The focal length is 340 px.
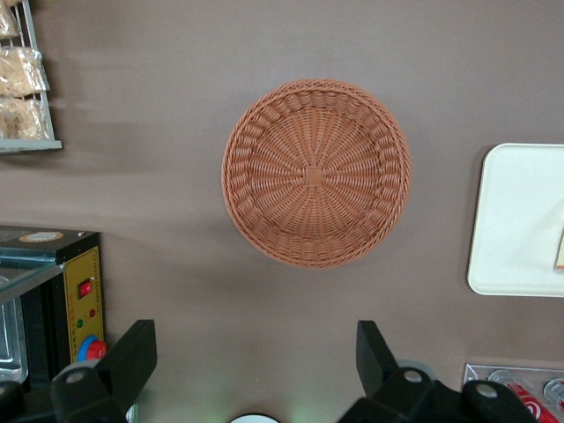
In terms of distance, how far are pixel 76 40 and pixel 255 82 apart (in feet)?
0.983

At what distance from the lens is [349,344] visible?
25.30 inches

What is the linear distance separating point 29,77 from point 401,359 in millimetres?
796

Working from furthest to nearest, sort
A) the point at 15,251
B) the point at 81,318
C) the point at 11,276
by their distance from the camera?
the point at 81,318
the point at 15,251
the point at 11,276

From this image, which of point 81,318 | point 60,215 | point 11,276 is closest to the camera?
point 11,276

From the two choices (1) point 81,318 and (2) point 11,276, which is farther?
(1) point 81,318

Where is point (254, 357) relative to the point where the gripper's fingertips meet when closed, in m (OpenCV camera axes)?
(-0.046, 0.220, 0.493)

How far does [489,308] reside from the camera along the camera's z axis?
2.023ft

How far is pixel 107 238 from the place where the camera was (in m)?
0.620

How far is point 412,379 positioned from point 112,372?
0.314 feet

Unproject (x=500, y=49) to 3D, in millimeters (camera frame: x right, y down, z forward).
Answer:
(337, -259, 528)

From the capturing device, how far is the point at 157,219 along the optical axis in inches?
23.99

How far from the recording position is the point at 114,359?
115mm

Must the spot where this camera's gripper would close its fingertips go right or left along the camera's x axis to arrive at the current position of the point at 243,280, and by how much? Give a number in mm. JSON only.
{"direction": "left", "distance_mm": 63}

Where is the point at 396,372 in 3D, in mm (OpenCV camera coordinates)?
(35, 49, 107)

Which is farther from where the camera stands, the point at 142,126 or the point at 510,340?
the point at 510,340

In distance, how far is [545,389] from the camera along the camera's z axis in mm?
634

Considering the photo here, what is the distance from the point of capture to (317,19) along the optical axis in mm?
531

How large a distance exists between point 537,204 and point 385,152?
280 millimetres

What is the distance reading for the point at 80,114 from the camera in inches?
22.72

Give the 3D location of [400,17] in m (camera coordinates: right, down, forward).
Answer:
(0.180, -0.308, 0.525)

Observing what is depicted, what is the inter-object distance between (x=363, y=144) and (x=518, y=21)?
0.964 ft

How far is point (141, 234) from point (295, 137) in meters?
0.326

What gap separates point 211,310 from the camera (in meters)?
0.641

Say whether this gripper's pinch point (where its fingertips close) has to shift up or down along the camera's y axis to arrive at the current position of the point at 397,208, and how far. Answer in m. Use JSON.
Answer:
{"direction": "up", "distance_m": 0.064}

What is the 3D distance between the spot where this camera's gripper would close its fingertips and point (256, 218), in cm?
42.0

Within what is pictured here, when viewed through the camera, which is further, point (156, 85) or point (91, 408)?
point (156, 85)
